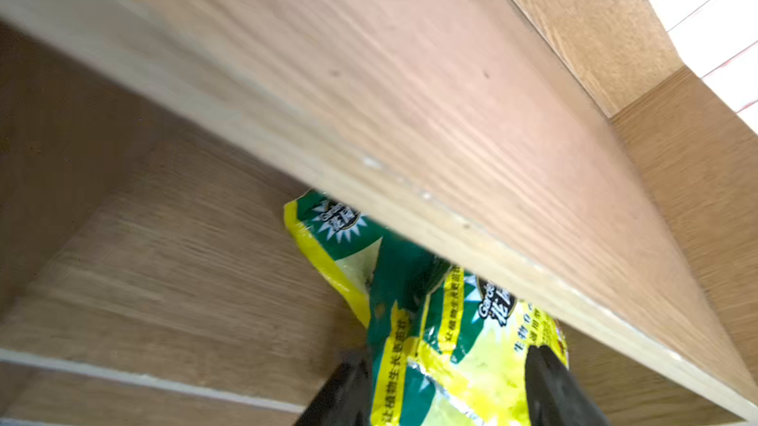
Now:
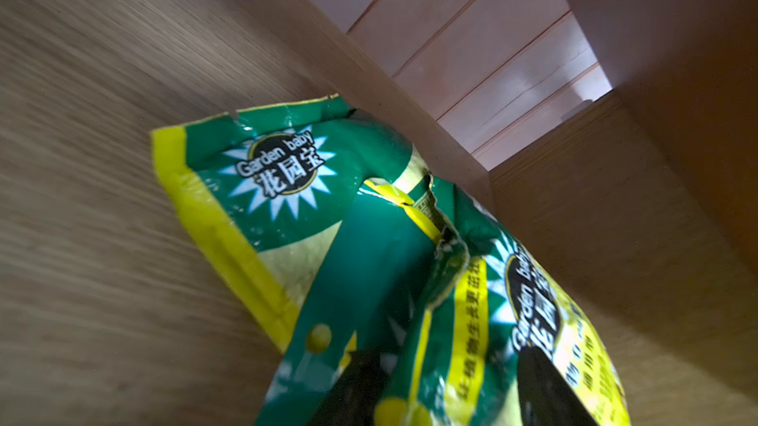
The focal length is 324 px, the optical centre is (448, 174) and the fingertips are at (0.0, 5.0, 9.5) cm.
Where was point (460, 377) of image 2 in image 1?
[446, 329]
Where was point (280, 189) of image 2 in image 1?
[341, 226]
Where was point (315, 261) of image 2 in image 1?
[361, 266]
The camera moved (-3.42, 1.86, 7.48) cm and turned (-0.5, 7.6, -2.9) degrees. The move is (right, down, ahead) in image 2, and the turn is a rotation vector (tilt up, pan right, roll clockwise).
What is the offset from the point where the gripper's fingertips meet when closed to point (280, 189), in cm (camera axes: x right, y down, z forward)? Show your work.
Match in image 1: (341, 226)
Lens distortion: small, but non-square pixels can throw off triangulation
Estimated depth ≈ 10.3 cm
Right of the camera = (x - centre x) · depth / focal length = (280 - 448) · 10.3 / 324 = -5.3 cm
Down from the camera = (y - centre y) · depth / focal length = (189 - 174) · 10.3 / 324 = 0.5 cm
From the fingertips = (right, down, depth) - fingertips = (-5.3, 0.5, 10.3) - (0.0, 5.0, 9.5) = (-5.3, -4.5, 0.8) cm
Between the fingers? no
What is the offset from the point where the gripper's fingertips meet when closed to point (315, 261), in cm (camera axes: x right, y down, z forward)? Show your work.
Match in image 1: (361, 266)
Lens distortion: small
Without the rotation = (361, 266) rotated by (0.5, -7.6, 2.9) degrees = (308, 261)
Disparity in x = 308 - 315 = -7 px, too small to triangulate
Estimated depth ≈ 10.3 cm
Right of the camera ≈ -4.2 cm
Down from the camera ≈ 2.6 cm
From the fingertips = (right, down, depth) - fingertips = (-4.2, 2.6, 10.3) - (0.0, 5.0, 9.5) = (-4.2, -2.4, 0.8) cm
Between the fingers? no
